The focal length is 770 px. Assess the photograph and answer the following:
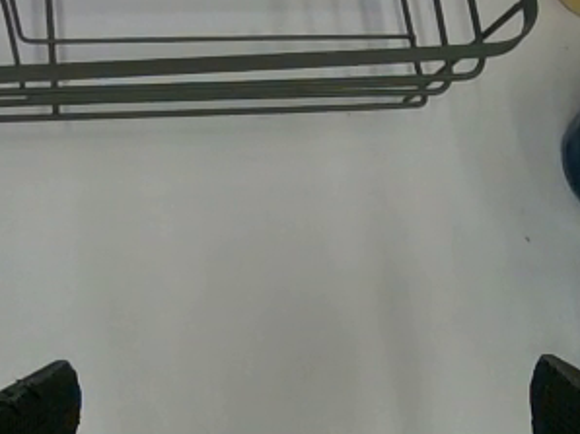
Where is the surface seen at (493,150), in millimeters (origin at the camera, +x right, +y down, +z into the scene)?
(117, -38, 440)

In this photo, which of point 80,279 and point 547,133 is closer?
point 80,279

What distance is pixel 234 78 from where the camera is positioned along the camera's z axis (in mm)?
419

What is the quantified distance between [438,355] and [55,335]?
19.3cm

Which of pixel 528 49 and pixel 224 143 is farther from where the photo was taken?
pixel 528 49

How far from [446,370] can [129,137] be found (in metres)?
0.204

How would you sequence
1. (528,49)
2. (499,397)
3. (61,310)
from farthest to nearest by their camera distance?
(528,49) → (499,397) → (61,310)

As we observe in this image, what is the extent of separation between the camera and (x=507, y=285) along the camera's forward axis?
414 millimetres

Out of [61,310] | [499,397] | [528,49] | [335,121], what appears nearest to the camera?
[61,310]

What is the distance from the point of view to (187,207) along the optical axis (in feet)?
1.288

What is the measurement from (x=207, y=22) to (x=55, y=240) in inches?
5.76

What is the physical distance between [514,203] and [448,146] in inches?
1.94

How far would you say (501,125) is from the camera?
44.6 cm

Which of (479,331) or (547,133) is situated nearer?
(479,331)

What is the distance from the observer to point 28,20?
40.8cm

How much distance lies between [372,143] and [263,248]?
8.8 centimetres

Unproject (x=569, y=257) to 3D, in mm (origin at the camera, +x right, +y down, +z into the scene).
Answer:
(158, 23, 427)

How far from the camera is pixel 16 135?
0.388 metres

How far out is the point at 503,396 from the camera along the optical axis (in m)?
0.393

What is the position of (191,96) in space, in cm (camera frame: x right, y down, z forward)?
(-5.1, -6.2, 40.6)

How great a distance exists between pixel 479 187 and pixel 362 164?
69mm

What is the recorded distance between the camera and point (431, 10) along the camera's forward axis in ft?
1.517

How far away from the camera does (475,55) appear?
33.5cm
